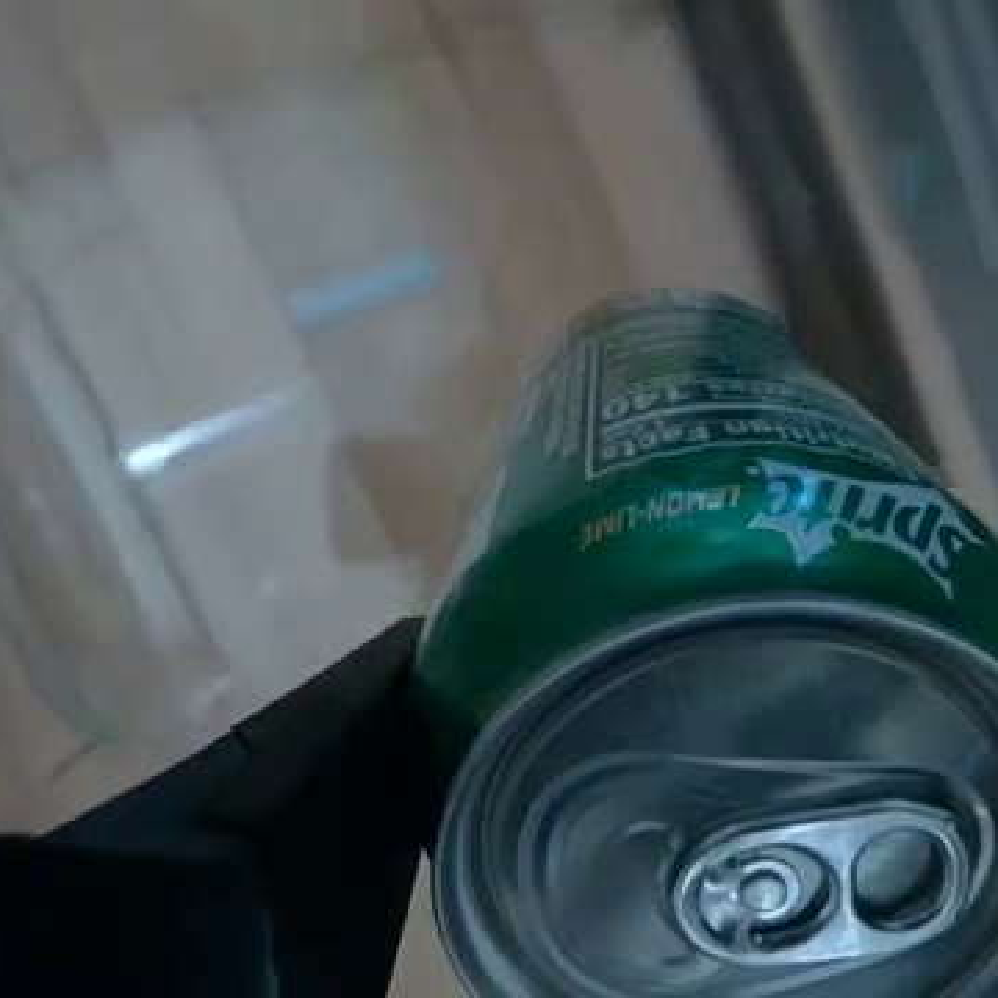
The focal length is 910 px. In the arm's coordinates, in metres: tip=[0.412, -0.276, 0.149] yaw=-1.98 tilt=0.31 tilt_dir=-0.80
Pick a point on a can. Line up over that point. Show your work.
Can: at (733, 675)
Going straight down, the gripper lands at: (703, 658)
Offset right in the picture ≈ -0.007 m (as if seen from straight overhead; perspective puts the point's pixel right of the landing spot)
Offset up in the picture ≈ 0.008 m
Picture right, in the arm's axes = (cos(yaw), sin(yaw)) = (cos(-1.98), sin(-1.98)) = (-0.398, -0.917)
Picture up, in the arm's axes = (-sin(yaw), cos(yaw)) = (0.917, -0.398)
Move = offset right × picture right + offset up × picture up = -0.007 × (-0.398, -0.917) + 0.008 × (0.917, -0.398) = (0.010, 0.003) m
Goal = tip + move = (0.412, -0.276) + (0.010, 0.003) = (0.422, -0.273) m
Distance to move = √(0.010² + 0.003²) = 0.010 m
Lined up before the move (within 0.02 m)? 0.010 < 0.02, so yes
